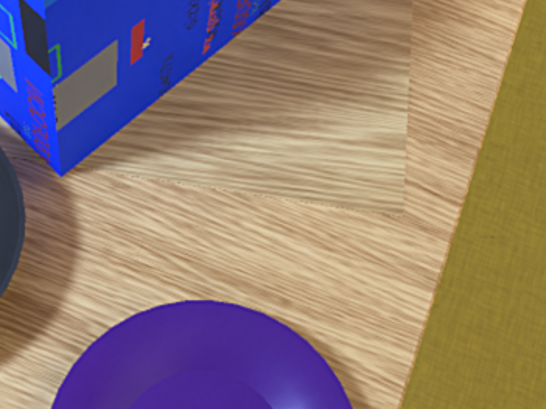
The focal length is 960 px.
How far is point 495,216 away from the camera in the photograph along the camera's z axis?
1.547 metres

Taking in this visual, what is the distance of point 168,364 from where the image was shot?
1.592ft

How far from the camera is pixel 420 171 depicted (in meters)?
0.562

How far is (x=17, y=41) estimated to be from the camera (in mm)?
428

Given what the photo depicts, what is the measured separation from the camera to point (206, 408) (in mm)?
482

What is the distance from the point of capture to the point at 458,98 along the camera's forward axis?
587 millimetres

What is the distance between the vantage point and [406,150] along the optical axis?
22.31 inches
